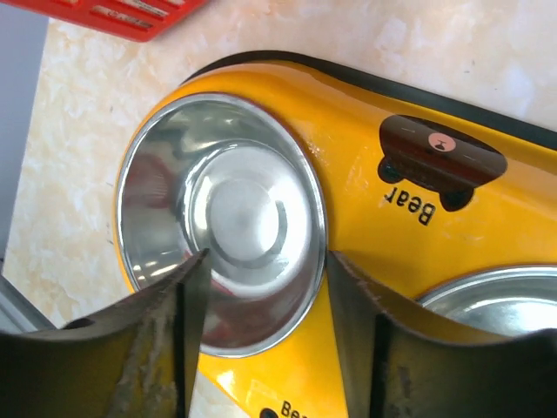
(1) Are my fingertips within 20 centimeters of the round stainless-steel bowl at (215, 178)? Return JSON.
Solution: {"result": true}
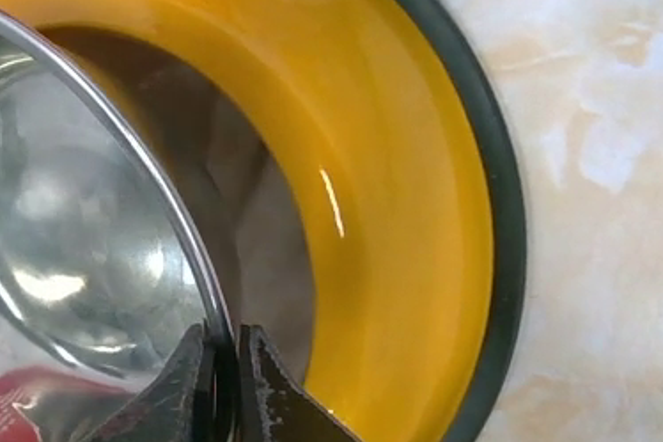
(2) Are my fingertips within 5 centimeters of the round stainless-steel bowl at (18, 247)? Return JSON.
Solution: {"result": false}
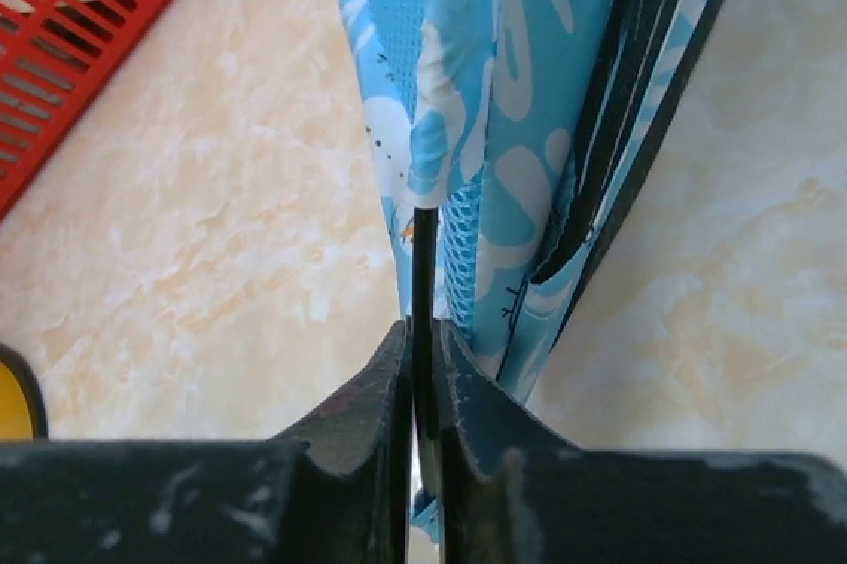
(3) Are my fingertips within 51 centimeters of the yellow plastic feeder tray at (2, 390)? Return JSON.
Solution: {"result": true}
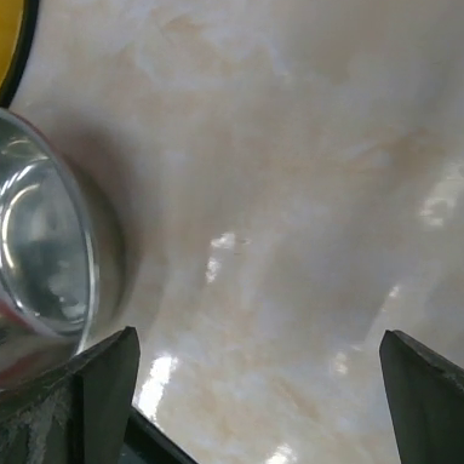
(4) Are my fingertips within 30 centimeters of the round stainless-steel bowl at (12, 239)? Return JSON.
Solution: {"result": true}
